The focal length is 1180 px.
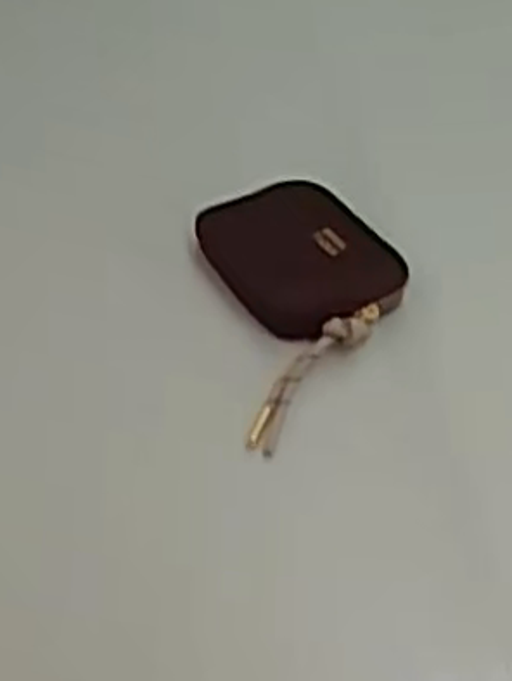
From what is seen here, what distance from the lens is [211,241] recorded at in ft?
2.151

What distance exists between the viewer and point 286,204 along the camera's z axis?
0.664m

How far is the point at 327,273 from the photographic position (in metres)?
0.622

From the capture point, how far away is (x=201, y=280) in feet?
2.123

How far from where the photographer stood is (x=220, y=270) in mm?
646

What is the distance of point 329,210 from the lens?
0.662 metres

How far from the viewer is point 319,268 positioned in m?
0.627

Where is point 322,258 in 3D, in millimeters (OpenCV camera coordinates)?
(36, -43, 635)

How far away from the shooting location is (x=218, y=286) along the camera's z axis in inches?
25.15

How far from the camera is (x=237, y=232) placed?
0.652m
